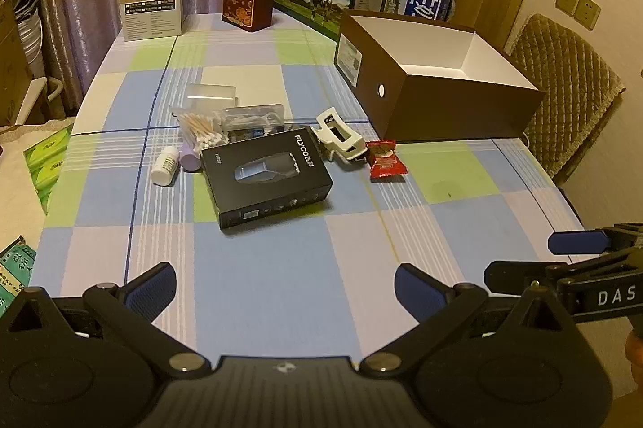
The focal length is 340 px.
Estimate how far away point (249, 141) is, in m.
0.362
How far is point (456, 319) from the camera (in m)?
0.073
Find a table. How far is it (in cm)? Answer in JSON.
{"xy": [250, 259], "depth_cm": 33.9}
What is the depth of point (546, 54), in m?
0.767
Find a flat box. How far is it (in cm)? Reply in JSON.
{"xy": [266, 176], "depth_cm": 34.7}
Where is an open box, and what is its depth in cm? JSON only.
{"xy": [438, 80], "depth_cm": 41.2}
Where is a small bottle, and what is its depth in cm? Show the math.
Pixel: (165, 165)
Opposite edges: (156, 184), (175, 147)
Size in the image = sqrt((175 - 156)^2 + (184 - 147)^2) = 42 px
Real size: about 5.1 cm
Distance = focal length * real size / size in the image = 340 * 5.1 / 42 = 41.3 cm
